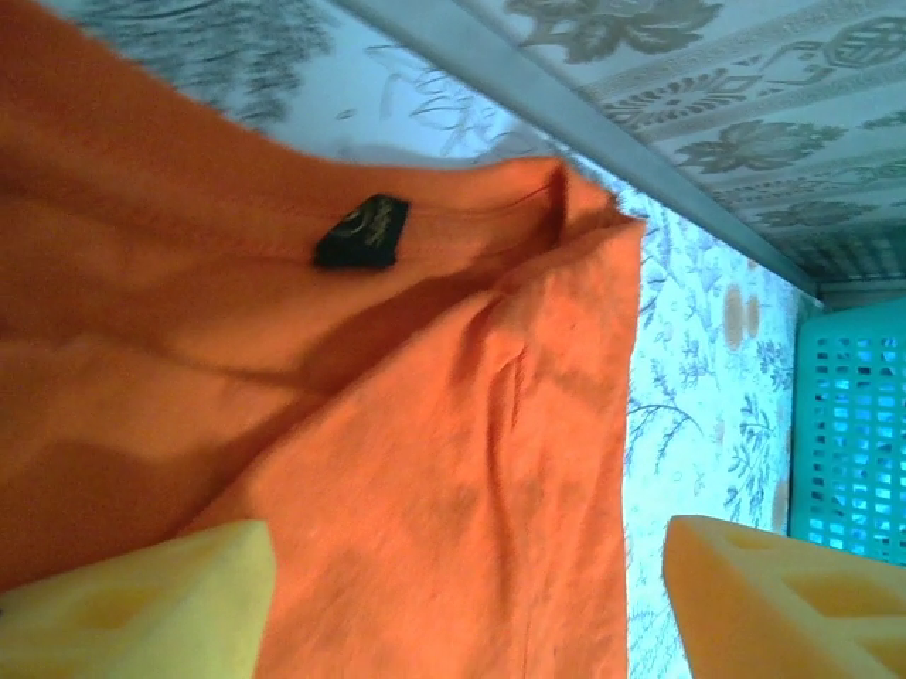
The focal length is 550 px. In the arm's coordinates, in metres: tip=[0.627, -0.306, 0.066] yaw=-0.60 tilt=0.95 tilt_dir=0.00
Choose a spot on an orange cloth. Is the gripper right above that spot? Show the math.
Orange cloth: at (416, 418)
Where the gripper would land: (366, 513)
Error right in the picture ≈ 0.013 m
Error up in the picture ≈ 0.018 m
Picture right, in the arm's axes = (cos(yaw), sin(yaw)) = (cos(-0.60), sin(-0.60)) = (0.825, -0.565)
Picture up, in the arm's axes = (-sin(yaw), cos(yaw)) = (0.565, 0.825)
Move = error right × picture right + error up × picture up = 0.013 × (0.825, -0.565) + 0.018 × (0.565, 0.825) = (0.021, 0.008) m
Target = tip + move = (0.627, -0.306) + (0.021, 0.008) = (0.648, -0.298) m
Length of the move = √(0.021² + 0.008²) = 0.022 m
Lined up (within 0.02 m)? 0.022 ≥ 0.02, so no
